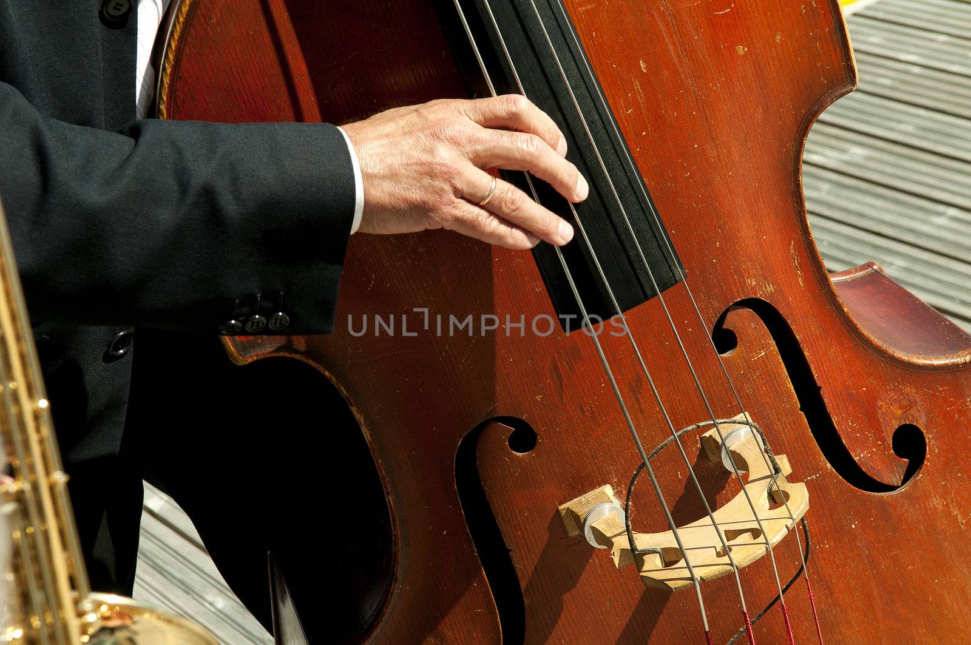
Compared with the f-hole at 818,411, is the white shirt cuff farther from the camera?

no

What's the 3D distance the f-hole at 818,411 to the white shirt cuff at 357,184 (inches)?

16.4 inches

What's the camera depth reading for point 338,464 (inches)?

39.0 inches

